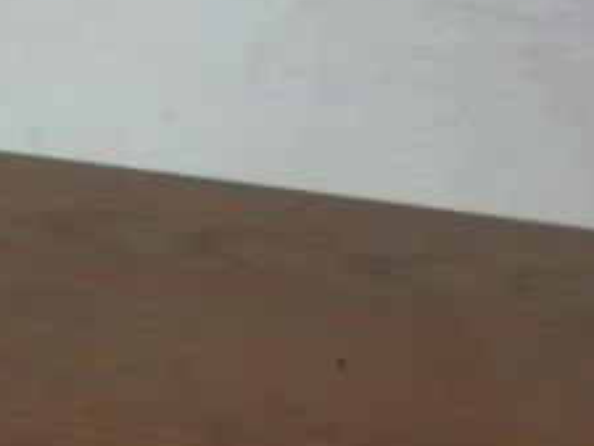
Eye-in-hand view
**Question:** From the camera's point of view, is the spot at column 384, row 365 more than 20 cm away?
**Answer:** Yes.

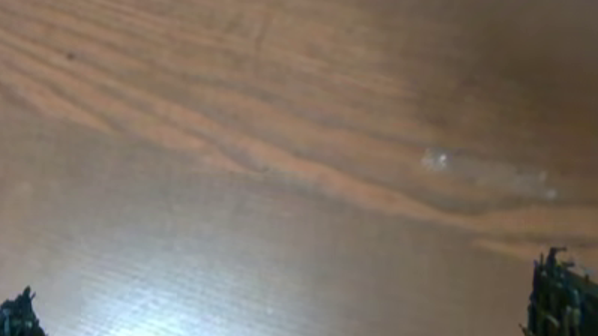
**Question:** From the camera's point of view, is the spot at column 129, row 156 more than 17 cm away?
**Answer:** Yes.

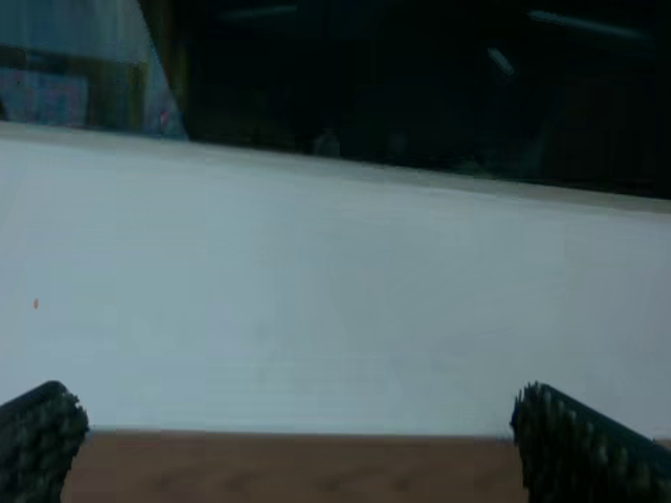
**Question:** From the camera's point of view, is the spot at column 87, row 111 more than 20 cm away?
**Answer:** Yes.

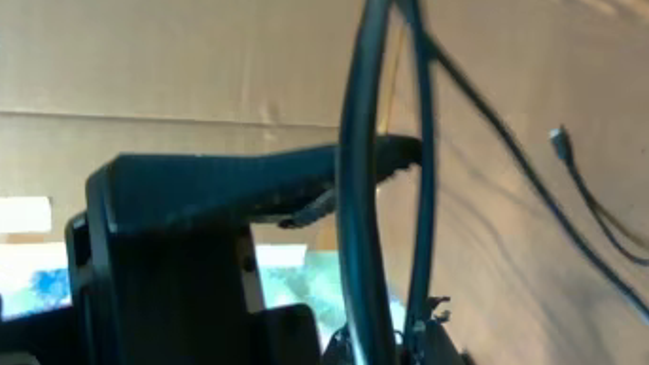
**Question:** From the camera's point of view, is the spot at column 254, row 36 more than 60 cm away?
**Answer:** Yes.

